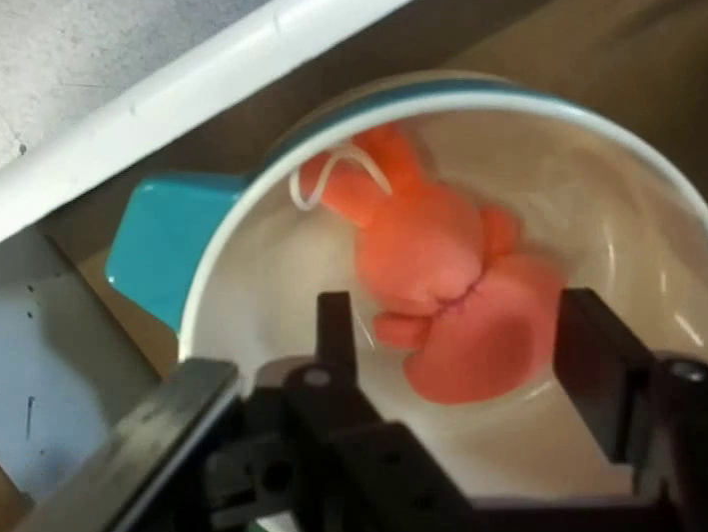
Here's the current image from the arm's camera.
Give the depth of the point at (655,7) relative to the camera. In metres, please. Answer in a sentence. The depth of the point at (655,7) is 0.194 metres.
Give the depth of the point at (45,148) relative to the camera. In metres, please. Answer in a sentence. The depth of the point at (45,148) is 0.138 metres.
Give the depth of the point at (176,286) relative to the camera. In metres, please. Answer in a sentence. The depth of the point at (176,286) is 0.182 metres.
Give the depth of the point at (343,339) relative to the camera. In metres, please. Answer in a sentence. The depth of the point at (343,339) is 0.136 metres.
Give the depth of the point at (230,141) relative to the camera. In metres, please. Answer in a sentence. The depth of the point at (230,141) is 0.210 metres.
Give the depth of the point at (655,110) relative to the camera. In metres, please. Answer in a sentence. The depth of the point at (655,110) is 0.204 metres.
